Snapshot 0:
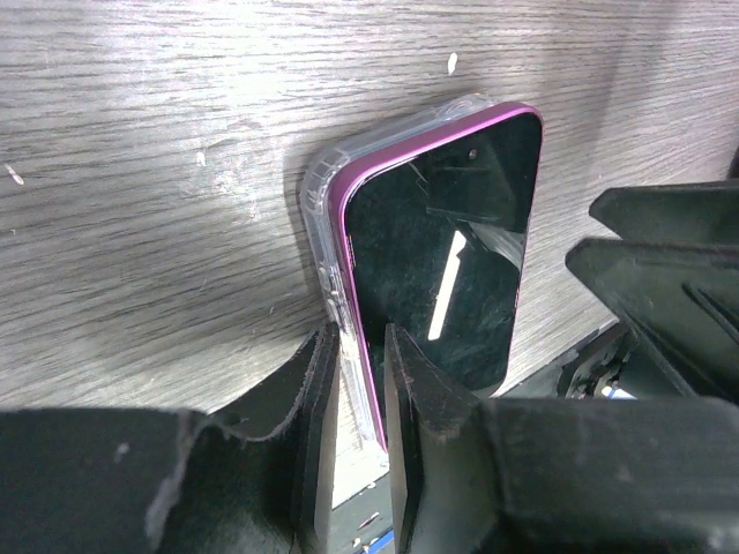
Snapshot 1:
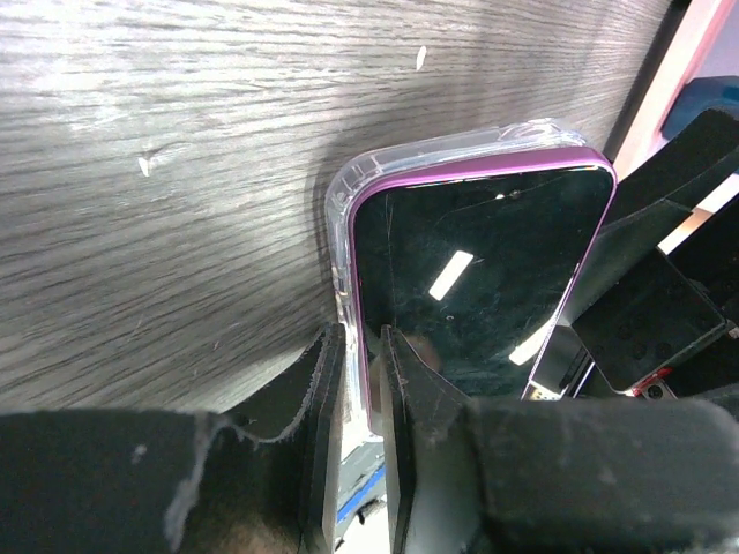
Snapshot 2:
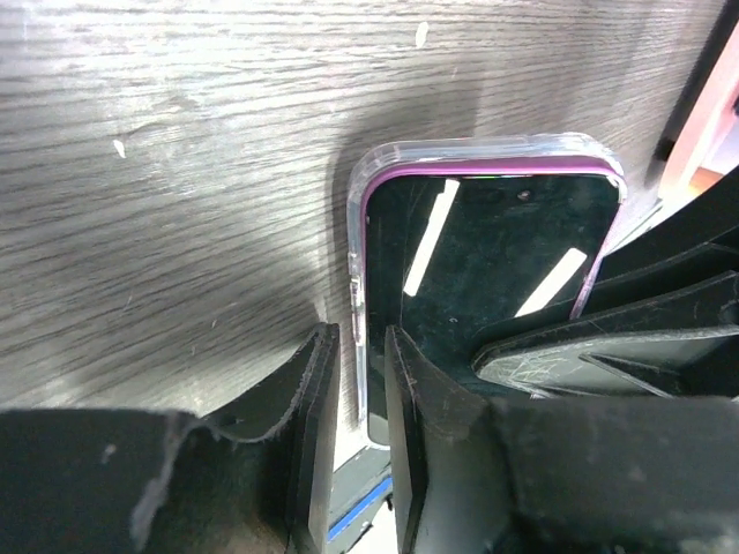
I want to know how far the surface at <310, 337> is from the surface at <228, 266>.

Around 1.2 inches

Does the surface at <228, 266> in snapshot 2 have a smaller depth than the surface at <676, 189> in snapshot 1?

Yes

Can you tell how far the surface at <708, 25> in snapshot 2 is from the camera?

Around 12.6 inches

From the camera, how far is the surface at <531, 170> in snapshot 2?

Around 4.5 inches

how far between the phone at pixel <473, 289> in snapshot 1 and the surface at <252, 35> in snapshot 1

Around 3.8 inches

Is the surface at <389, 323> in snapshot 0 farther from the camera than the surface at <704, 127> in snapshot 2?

No

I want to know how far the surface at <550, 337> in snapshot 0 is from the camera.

Around 11.4 inches

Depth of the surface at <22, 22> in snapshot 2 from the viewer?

Around 2.4 inches

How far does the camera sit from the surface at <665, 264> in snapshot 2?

Around 6.1 inches

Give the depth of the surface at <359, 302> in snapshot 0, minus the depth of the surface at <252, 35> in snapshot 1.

2.2 inches

